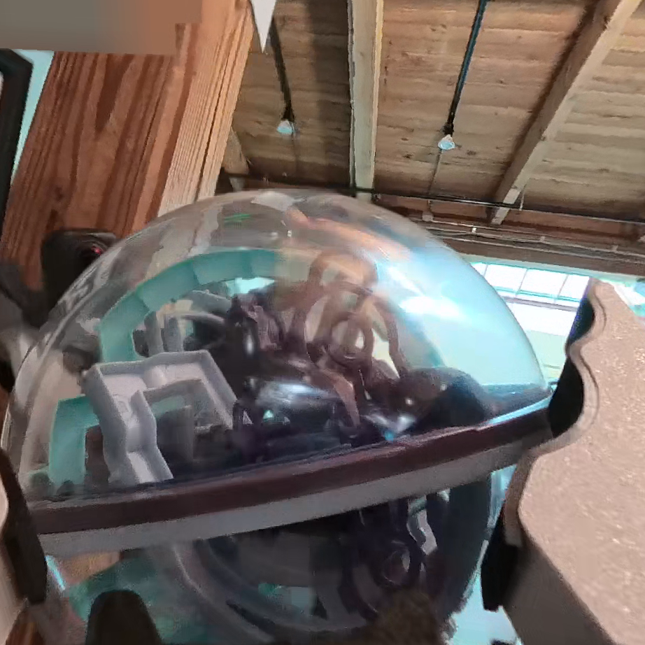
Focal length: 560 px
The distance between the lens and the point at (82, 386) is 0.13 m.
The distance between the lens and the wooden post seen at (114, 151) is 0.57 m.
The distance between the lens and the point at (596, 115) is 4.12 m.
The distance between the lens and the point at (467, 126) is 4.48 m.
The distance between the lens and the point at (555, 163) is 4.82 m.
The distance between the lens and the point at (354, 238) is 0.15 m.
